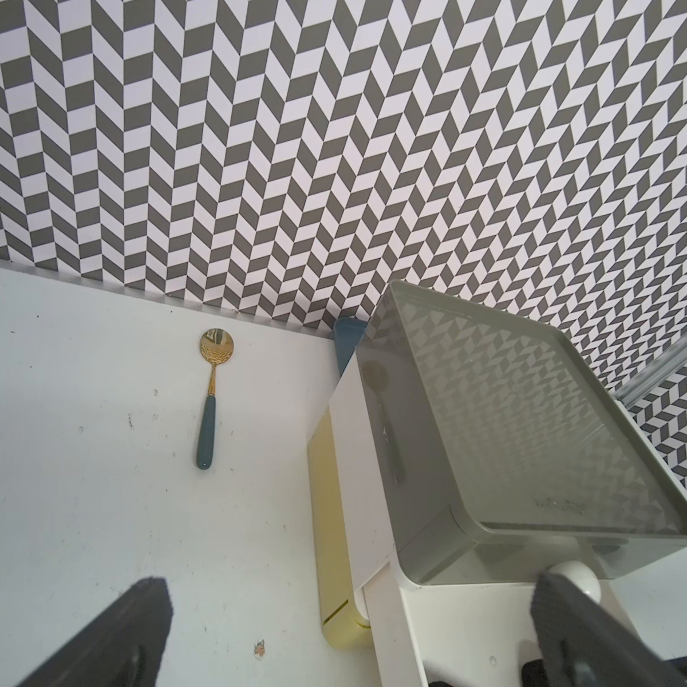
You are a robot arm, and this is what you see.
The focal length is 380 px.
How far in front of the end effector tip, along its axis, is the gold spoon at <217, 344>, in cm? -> Around 38.7 centimetres to go.
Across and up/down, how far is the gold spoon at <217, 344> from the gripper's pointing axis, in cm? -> You'd move 14.7 centimetres left and 11.1 centimetres down.
